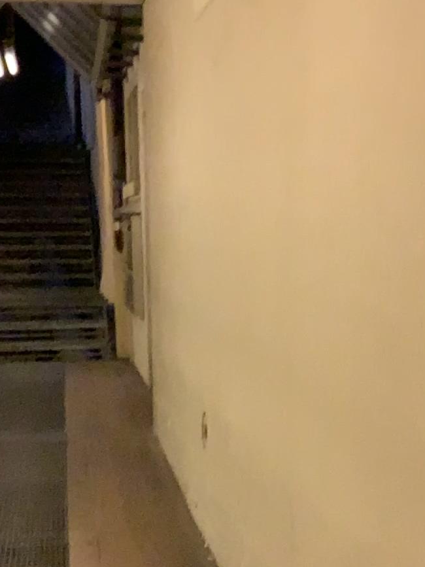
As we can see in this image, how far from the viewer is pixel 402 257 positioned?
5.95 feet

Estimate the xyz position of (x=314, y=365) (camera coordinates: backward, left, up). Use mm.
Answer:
(-2360, -232, -186)

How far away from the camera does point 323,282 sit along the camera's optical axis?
7.52 feet

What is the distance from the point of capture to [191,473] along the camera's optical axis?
4.47m

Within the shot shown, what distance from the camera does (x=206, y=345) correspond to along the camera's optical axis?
3.88 m

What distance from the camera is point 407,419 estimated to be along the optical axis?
70.3 inches

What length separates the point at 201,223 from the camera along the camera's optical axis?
4.00 meters

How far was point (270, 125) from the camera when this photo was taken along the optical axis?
2852 millimetres

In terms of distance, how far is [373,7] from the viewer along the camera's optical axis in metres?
1.95

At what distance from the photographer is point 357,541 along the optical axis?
2045 mm

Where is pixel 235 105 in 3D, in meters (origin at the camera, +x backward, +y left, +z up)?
(-3.35, -0.07, 0.56)
